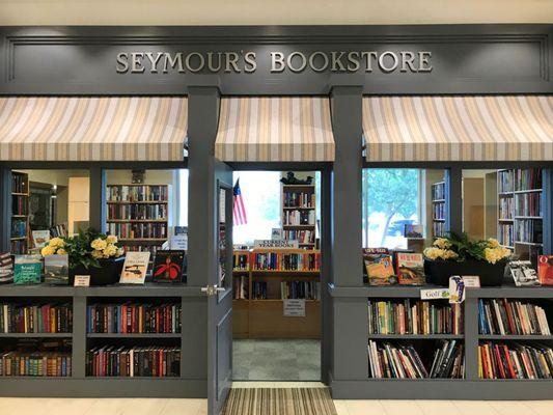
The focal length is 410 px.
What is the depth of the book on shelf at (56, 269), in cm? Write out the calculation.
Opposite edges: (56, 254), (56, 284)
True size ≈ 28.2 cm
Size in pixels = 284 - 254 = 30 px
Distance = focal length * true size / size in pixels = 410 * 28.2 / 30 = 385.4 cm
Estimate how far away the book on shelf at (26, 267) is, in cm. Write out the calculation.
Opposite edges: (28, 254), (28, 284)
True size ≈ 29.2 cm
Size in pixels = 284 - 254 = 30 px
Distance = focal length * true size / size in pixels = 410 * 29.2 / 30 = 399.1 cm
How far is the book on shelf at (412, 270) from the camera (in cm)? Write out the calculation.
Opposite edges: (410, 252), (410, 285)
True size ≈ 31.8 cm
Size in pixels = 285 - 252 = 33 px
Distance = focal length * true size / size in pixels = 410 * 31.8 / 33 = 395.1 cm
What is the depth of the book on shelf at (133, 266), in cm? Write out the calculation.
Opposite edges: (134, 251), (134, 284)
True size ≈ 31.9 cm
Size in pixels = 284 - 251 = 33 px
Distance = focal length * true size / size in pixels = 410 * 31.9 / 33 = 396.3 cm
